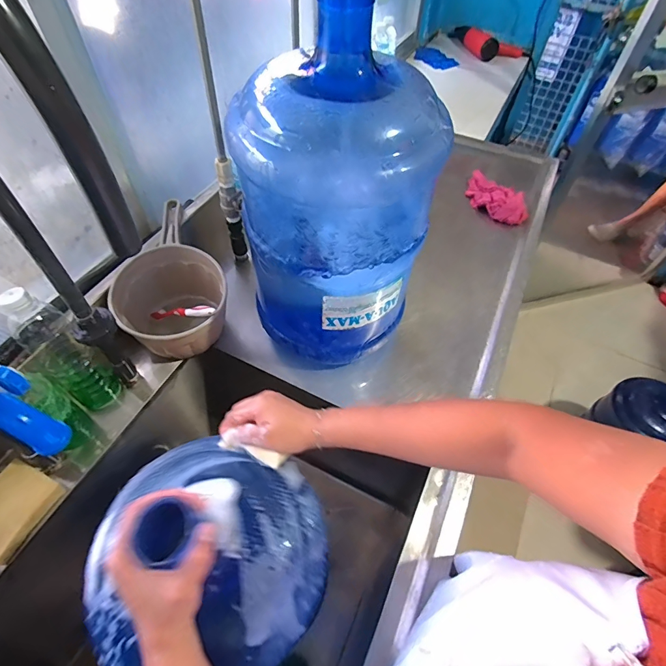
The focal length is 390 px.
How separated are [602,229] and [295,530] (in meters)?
2.411

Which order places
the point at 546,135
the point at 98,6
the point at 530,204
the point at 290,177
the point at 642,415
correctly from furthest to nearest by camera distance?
the point at 546,135
the point at 98,6
the point at 642,415
the point at 530,204
the point at 290,177

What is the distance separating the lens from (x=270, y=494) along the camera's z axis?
1.437 ft

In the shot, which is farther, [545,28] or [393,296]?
[545,28]

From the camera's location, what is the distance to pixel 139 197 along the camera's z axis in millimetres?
702

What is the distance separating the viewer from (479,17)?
153.6cm

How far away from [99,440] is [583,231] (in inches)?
91.63

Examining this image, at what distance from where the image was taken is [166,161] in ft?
2.412

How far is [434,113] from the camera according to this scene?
0.419 m

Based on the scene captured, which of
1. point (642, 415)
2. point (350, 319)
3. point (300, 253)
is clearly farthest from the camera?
point (642, 415)

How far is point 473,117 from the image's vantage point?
1348 mm

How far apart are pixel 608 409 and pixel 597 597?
1211 mm

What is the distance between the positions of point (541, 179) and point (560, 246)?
1.257m

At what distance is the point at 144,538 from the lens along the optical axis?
31.7cm

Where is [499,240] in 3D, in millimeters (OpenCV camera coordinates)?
(360, -201, 848)

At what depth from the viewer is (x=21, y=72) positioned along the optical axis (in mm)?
177

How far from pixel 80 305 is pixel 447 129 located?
0.475 m

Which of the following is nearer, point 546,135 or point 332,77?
point 332,77

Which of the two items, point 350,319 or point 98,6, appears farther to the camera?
point 98,6

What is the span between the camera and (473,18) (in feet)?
5.074

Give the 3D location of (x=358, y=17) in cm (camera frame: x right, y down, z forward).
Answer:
(2.3, -28.7, 35.8)

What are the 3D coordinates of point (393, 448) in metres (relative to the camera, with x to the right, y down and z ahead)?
(0.066, 0.127, 0.432)

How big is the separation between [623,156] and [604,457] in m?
2.656
